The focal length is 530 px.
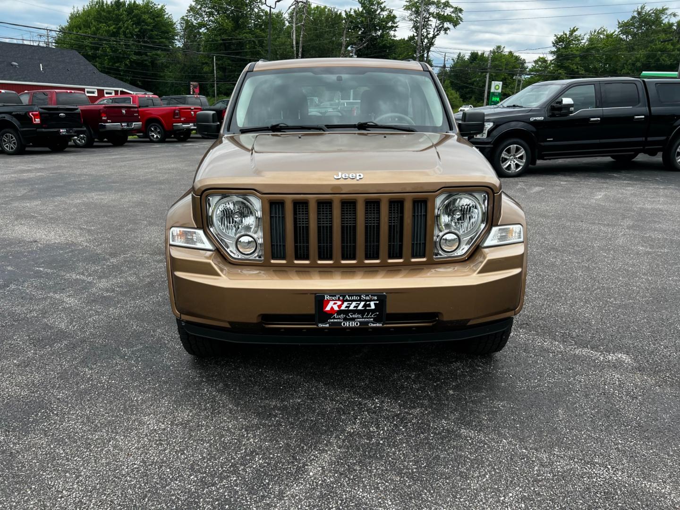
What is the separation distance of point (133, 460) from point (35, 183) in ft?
33.2

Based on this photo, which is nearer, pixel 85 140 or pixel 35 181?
pixel 35 181

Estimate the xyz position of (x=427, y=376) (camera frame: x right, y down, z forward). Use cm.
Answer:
(53, 74, 322)

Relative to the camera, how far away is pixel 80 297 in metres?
4.53

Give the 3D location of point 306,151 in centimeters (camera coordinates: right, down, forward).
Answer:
(-19, -59, 302)

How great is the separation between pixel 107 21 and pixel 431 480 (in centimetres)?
8035

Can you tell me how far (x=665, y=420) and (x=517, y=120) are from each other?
8.96 meters

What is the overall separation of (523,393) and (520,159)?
8972 mm

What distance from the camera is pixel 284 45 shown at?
71625 mm

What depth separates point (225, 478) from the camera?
91.9 inches

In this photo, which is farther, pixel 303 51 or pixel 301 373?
pixel 303 51

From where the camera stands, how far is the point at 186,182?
35.3ft

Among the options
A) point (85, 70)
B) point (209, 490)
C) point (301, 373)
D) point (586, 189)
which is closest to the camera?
point (209, 490)

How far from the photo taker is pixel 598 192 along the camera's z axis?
380 inches

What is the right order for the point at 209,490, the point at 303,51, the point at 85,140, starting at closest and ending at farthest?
the point at 209,490 < the point at 85,140 < the point at 303,51

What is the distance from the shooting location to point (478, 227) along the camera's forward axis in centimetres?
281

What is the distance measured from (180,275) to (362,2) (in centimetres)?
8089

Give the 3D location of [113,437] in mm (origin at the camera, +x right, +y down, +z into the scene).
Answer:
(-1119, 903, 2619)

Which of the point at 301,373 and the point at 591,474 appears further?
the point at 301,373

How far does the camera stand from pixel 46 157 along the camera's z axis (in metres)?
16.1

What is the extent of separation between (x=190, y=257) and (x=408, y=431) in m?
1.42

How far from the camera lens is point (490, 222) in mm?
2812

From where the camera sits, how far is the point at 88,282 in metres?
4.92
